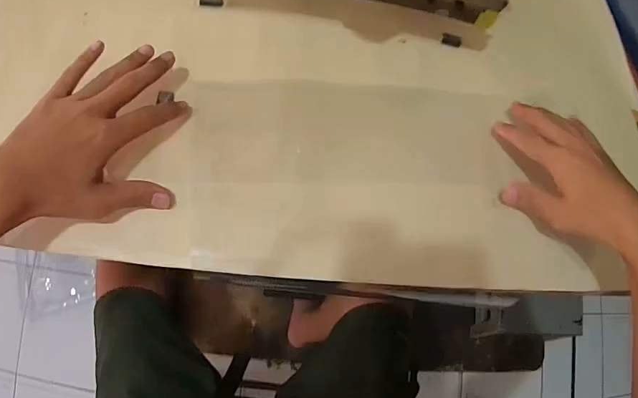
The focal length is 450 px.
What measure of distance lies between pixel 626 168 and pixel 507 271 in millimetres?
236

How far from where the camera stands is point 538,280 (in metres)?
0.37

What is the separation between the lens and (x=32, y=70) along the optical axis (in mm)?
359

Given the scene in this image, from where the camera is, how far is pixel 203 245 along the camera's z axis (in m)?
0.32

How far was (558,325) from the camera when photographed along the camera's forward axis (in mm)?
1116

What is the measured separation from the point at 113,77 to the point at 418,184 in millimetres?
261

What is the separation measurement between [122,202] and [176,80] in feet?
0.43

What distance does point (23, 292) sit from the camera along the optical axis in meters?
0.99

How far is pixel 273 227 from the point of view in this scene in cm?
33.2

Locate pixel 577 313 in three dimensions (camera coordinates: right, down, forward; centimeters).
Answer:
(77.9, 32.8, 113.5)

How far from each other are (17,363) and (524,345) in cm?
152.6

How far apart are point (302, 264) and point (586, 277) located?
11.31 inches

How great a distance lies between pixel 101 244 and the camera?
0.30 m

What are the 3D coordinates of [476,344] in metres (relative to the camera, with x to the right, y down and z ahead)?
(0.481, 0.431, 1.229)

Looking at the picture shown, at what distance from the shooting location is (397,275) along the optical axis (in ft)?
1.12

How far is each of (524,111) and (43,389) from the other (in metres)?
1.27

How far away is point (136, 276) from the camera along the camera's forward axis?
1.875ft

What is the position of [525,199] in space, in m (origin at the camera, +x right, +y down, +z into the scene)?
(0.182, -0.001, 0.360)
